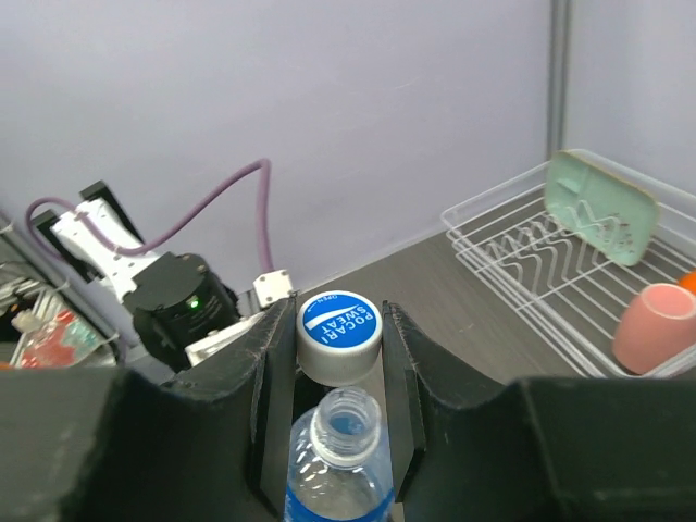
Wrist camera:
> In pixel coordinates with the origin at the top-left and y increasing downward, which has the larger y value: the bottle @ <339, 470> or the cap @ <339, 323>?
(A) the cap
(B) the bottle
B
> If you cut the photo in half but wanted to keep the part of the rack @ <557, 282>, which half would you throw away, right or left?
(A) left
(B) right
A
